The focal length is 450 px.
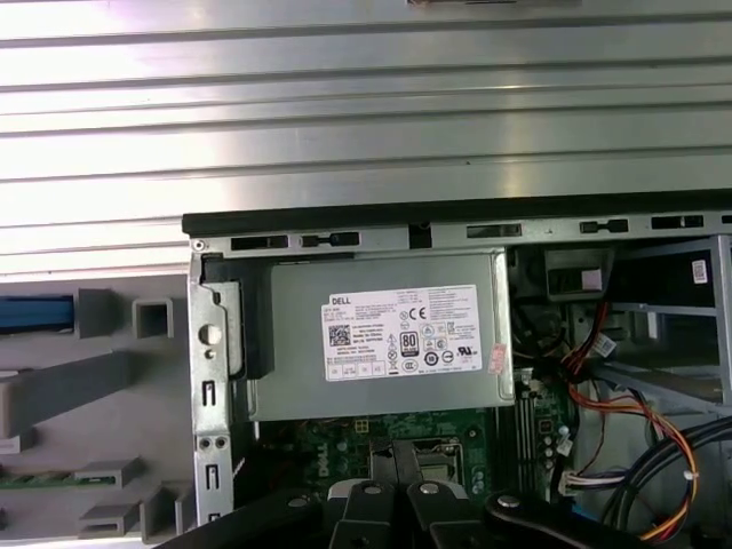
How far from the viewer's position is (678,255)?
0.841ft

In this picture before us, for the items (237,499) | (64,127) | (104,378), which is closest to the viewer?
(237,499)

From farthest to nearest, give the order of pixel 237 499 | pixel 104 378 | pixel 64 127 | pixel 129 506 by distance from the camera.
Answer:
1. pixel 64 127
2. pixel 129 506
3. pixel 104 378
4. pixel 237 499

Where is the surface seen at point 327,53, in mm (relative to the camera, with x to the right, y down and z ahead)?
(-33, -194, 385)

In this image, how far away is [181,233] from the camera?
378mm

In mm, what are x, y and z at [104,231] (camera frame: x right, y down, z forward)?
(-220, -41, 376)

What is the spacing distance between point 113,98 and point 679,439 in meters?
0.50

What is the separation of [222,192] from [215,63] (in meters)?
0.11

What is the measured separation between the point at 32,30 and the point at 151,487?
1.298 ft

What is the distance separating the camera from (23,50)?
0.38 meters

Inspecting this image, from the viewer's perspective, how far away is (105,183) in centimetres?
37.8

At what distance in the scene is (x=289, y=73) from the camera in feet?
1.26

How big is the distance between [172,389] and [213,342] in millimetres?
194

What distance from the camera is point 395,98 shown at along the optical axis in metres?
0.39

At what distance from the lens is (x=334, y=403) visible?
0.22 meters

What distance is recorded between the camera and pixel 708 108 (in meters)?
0.39

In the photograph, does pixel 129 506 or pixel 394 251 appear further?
pixel 129 506

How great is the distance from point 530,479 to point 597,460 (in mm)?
53

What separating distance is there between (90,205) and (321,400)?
0.29 metres

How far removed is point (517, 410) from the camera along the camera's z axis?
1.180 ft

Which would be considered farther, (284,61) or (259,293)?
(284,61)

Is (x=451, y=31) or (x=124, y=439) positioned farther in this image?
(x=451, y=31)

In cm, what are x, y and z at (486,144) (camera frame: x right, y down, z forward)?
(10.3, -11.6, 38.8)
